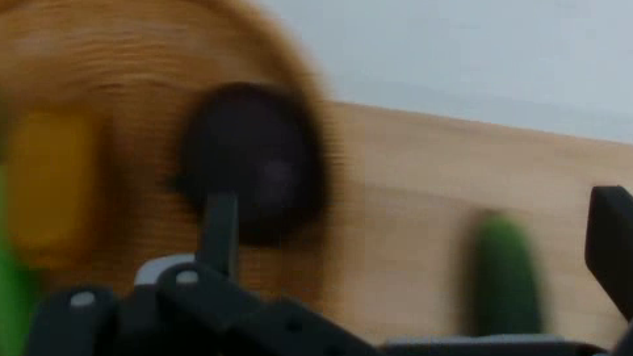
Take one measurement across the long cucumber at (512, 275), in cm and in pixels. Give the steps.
Real span: about 3.0 cm
Edges: (474, 275), (537, 275)
Span in pixels = 537 - 474 = 63 px
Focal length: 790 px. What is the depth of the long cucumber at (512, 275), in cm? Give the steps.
Depth = focal length * real span / span in pixels = 790 * 3.0 / 63 = 37.6 cm
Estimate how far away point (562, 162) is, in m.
0.43
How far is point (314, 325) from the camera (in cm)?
11.4
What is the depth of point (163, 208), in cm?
45.0
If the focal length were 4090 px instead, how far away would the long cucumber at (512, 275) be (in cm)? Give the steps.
Depth = focal length * real span / span in pixels = 4090 * 3.0 / 63 = 194.8 cm
